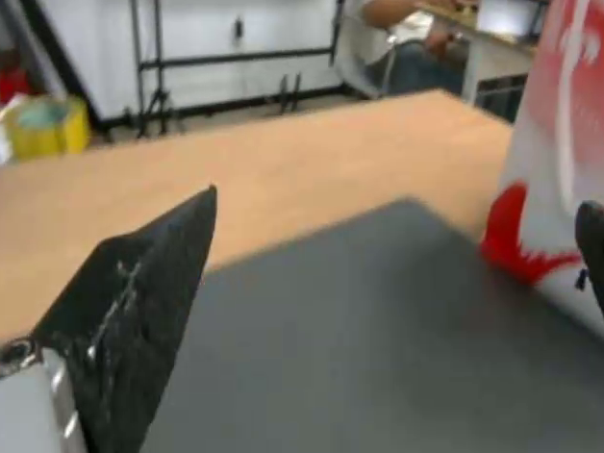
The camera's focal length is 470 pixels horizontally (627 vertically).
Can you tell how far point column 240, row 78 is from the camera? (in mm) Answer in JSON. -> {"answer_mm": 3316}
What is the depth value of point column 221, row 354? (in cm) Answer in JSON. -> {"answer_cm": 36.3}
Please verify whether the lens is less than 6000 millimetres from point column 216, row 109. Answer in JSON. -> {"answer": true}
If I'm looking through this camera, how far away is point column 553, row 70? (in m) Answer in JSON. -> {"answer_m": 0.353}
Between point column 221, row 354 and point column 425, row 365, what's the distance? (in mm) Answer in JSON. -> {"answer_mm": 158}
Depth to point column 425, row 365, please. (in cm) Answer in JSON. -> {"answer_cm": 36.3}
